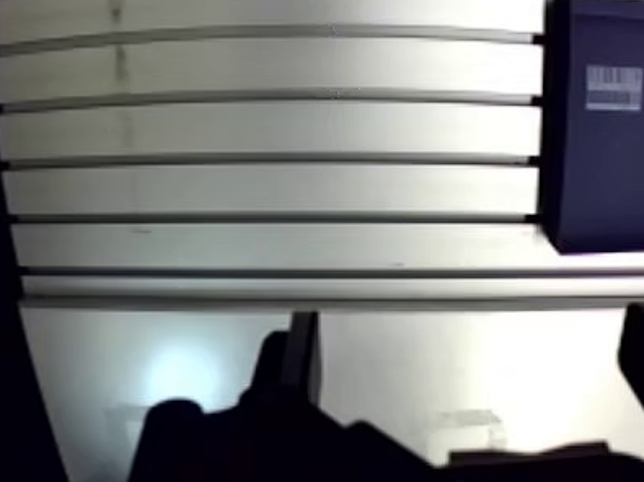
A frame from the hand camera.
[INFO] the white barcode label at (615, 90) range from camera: 45 centimetres.
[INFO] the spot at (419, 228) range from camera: 51 centimetres.
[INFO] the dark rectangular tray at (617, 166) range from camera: 48 centimetres.
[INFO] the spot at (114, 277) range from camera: 53 centimetres.
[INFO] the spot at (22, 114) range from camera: 48 centimetres.
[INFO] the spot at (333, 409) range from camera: 56 centimetres.
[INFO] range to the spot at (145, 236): 51 centimetres.
